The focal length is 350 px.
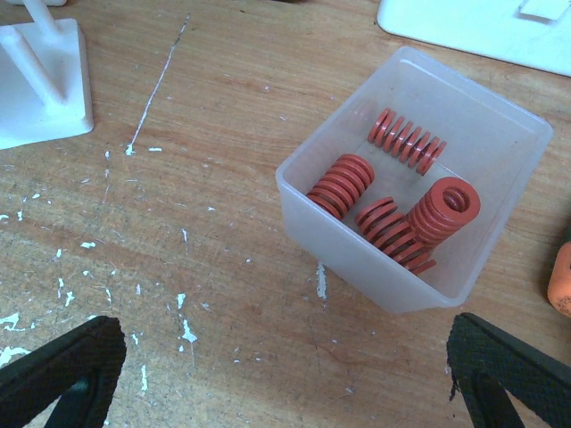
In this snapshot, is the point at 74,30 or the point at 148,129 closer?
the point at 148,129

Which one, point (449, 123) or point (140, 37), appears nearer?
point (449, 123)

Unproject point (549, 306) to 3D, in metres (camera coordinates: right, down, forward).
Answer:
(0.181, 0.064, 0.232)

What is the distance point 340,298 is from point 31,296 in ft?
0.627

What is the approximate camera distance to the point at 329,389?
19.9 cm

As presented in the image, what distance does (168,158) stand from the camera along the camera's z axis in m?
0.262

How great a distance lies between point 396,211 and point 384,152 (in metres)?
0.052

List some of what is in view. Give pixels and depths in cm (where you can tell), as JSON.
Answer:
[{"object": "widest spring", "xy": [443, 209], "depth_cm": 19.7}, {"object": "clear plastic box", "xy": [357, 241]}]

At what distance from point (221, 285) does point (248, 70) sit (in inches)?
7.73

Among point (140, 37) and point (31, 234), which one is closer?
point (31, 234)

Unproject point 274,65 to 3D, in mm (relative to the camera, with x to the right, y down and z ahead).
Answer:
(-8, -135, 317)

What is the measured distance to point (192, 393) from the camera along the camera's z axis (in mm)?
192

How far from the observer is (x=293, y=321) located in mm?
215

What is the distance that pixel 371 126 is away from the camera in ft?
0.874

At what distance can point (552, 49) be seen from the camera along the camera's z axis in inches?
12.52

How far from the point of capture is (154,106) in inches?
11.19

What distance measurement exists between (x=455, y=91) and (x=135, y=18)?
297mm

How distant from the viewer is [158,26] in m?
0.329
